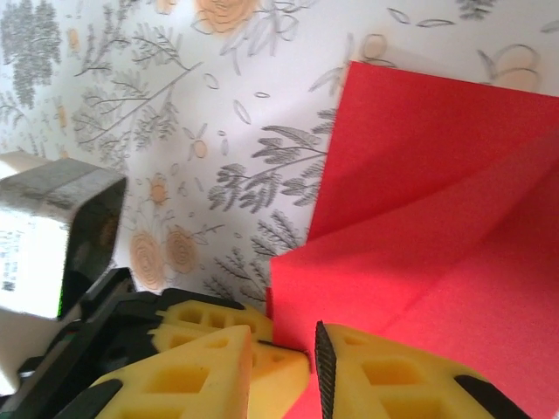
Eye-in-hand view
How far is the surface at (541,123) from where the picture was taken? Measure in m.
Approximately 0.089m.
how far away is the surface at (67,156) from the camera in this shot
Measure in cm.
Approximately 27.8cm.
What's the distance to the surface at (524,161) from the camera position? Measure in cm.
Approximately 9.2cm.
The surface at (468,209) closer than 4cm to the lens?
No.
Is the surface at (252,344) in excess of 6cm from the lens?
Yes.
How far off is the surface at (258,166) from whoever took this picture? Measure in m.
Approximately 0.154m.
